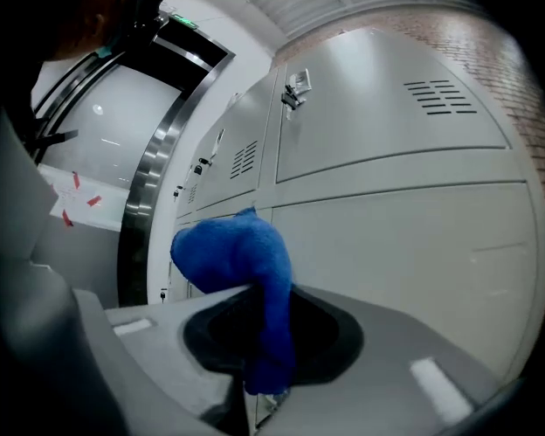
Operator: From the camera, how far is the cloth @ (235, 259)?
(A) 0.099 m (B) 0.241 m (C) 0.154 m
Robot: (A) 0.099 m
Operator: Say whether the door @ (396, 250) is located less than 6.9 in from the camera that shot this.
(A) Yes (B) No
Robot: (A) Yes
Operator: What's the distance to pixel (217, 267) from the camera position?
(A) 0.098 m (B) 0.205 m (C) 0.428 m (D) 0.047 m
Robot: (A) 0.098 m
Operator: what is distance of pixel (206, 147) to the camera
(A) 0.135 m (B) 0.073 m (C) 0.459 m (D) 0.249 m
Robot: (C) 0.459 m
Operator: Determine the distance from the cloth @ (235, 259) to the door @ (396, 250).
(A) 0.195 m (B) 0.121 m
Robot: (B) 0.121 m
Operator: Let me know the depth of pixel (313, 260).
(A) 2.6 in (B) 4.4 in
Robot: (B) 4.4 in
